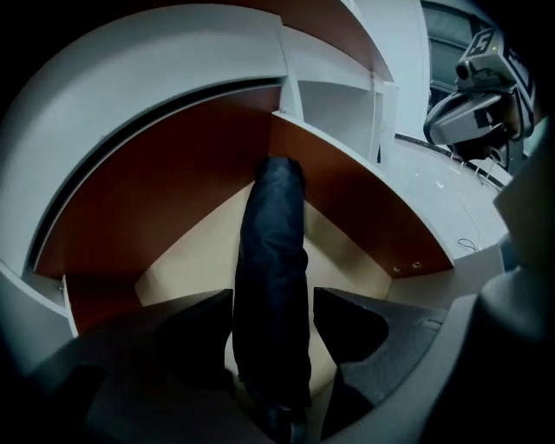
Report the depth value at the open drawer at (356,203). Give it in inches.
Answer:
The open drawer at (356,203) sits about 5.2 inches away.
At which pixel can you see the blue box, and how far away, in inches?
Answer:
This photo doesn't show any blue box.
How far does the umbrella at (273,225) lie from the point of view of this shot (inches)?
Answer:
Approximately 4.0 inches.
